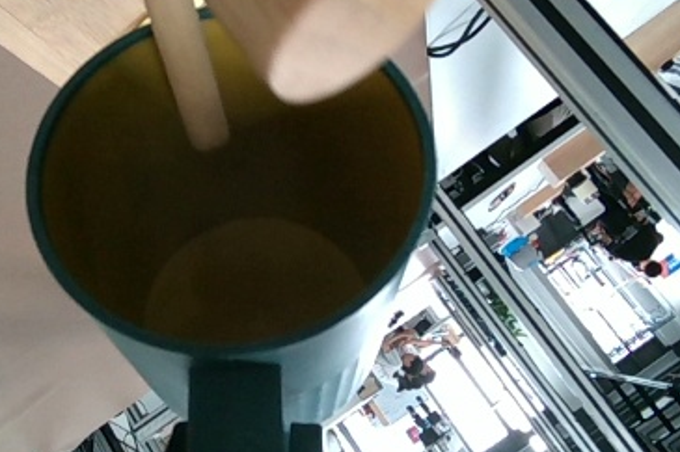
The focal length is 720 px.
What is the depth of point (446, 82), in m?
1.10
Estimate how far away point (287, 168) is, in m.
0.18
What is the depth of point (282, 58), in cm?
7.6
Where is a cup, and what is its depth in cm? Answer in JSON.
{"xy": [231, 216], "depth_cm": 19.3}
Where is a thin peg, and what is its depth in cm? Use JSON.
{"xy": [179, 25], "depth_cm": 13.2}
